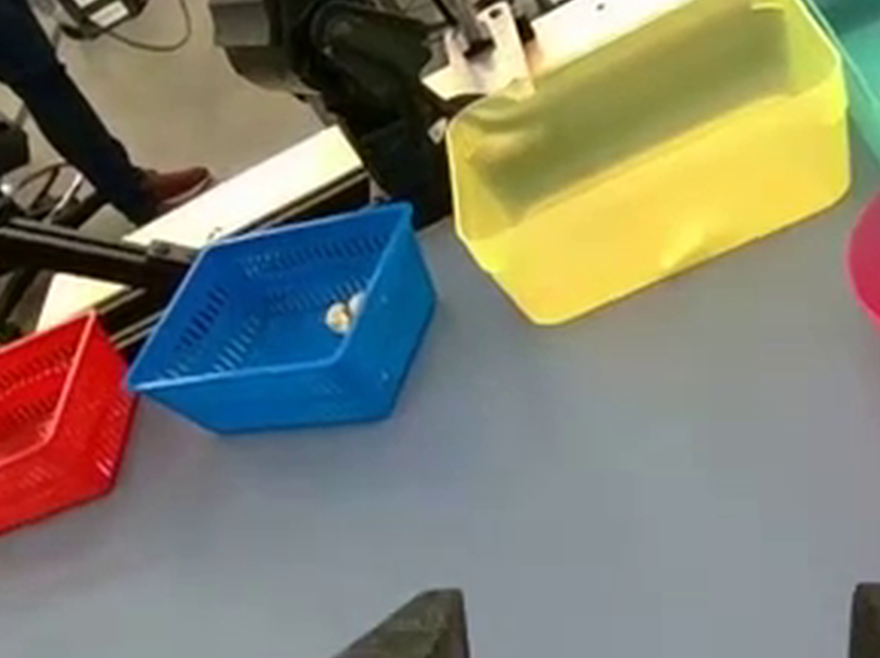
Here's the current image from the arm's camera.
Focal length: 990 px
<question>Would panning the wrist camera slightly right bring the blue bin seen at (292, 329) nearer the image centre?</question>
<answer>No</answer>
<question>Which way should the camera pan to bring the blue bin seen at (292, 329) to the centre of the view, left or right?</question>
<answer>Left</answer>
